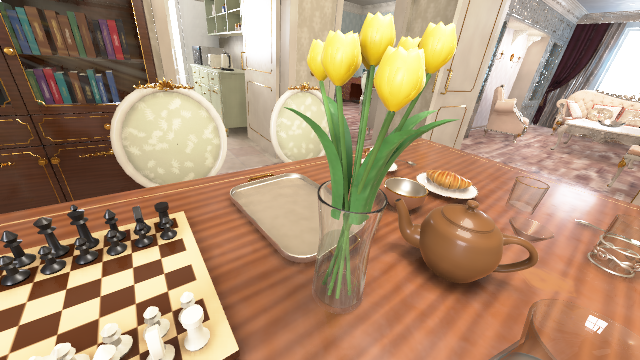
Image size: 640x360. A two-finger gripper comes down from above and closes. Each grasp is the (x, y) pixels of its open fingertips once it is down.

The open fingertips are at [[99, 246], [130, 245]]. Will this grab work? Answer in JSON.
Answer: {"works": true}

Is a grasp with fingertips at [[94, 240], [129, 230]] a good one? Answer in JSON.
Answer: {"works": false, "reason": "misses"}

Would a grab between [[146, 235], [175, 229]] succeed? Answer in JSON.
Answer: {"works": false, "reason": "blocked"}

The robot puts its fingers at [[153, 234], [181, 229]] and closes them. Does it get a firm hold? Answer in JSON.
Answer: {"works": true}

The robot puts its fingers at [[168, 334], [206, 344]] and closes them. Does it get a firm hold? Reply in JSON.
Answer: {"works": false, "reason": "blocked"}

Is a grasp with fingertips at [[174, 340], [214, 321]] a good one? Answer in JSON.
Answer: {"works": true}

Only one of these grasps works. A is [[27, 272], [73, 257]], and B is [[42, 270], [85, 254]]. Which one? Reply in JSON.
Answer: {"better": "A", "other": "blocked"}

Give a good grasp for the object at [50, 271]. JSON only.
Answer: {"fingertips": [[33, 269], [68, 255]]}

